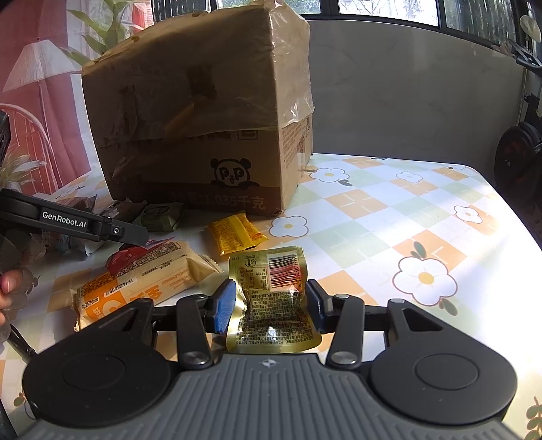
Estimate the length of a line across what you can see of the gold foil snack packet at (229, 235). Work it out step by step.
True size ≈ 4.0 cm
Endpoints: (215, 241), (254, 226)
Size in pixels = √((254 - 215)² + (241 - 226)²) = 42 px
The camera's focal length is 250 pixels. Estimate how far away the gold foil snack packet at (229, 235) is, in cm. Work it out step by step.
Distance = focal length · true size / size in pixels = 250 · 4.0 / 42 = 23.8 cm
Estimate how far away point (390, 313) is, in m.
0.077
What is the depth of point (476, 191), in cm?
28.4
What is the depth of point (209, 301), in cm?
10.1
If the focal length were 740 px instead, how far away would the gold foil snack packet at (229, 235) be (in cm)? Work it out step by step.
Distance = focal length · true size / size in pixels = 740 · 4.0 / 42 = 70.5 cm
